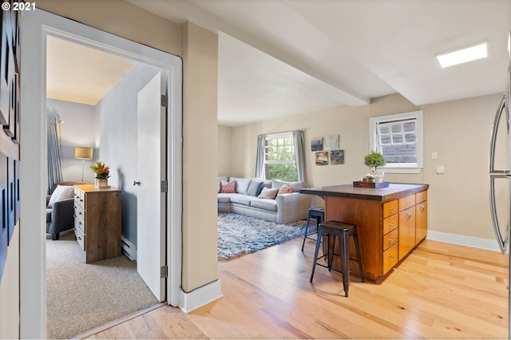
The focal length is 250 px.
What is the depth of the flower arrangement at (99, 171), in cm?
335.9
